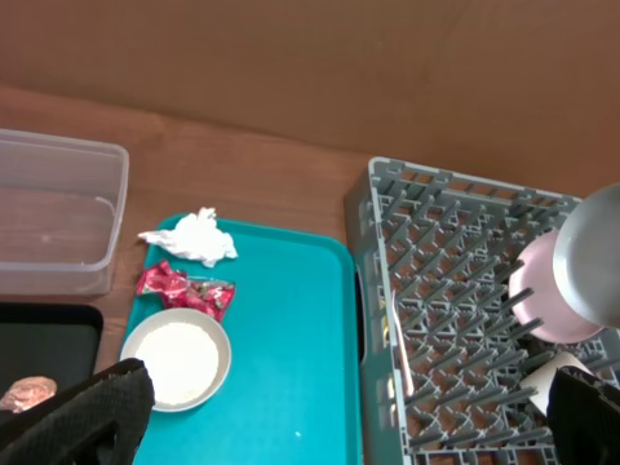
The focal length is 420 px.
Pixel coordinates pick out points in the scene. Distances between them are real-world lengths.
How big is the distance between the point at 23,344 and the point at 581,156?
102.8 centimetres

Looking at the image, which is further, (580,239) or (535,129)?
(535,129)

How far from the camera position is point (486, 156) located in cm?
86.0

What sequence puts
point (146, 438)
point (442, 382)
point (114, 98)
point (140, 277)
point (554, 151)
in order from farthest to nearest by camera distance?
1. point (554, 151)
2. point (114, 98)
3. point (442, 382)
4. point (140, 277)
5. point (146, 438)

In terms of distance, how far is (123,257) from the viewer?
60.1 centimetres

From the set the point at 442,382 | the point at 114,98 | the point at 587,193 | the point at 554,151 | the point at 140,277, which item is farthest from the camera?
the point at 587,193

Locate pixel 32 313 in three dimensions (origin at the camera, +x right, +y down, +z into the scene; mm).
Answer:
(-321, 94, 519)

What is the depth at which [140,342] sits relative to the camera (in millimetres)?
527

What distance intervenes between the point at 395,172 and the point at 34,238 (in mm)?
540

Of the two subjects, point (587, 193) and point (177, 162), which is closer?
point (177, 162)

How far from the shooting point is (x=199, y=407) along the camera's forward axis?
20.53 inches

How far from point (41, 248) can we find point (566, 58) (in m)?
0.845

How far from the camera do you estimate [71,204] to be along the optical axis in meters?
0.622

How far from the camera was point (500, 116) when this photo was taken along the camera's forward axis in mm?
769

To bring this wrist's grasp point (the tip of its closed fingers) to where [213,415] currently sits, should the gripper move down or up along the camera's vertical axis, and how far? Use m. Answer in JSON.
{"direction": "down", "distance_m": 0.188}

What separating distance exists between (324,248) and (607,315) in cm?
41.5

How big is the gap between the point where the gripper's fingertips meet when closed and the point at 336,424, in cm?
50.4

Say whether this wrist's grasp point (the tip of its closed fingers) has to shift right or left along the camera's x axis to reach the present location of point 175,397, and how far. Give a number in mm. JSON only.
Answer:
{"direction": "left", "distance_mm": 167}

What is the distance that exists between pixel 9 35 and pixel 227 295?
0.509 metres

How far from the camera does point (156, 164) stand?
70.1cm

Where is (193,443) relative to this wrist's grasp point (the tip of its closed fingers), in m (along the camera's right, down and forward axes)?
(-0.143, 0.211, 0.404)

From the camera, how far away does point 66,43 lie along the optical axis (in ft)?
2.180

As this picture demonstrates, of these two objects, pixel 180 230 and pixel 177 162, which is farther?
pixel 177 162

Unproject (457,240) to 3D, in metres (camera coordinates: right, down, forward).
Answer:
(0.278, 0.016, 0.766)

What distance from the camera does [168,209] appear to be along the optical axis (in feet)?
2.166

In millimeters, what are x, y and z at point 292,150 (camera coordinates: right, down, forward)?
(-31, -155, 800)
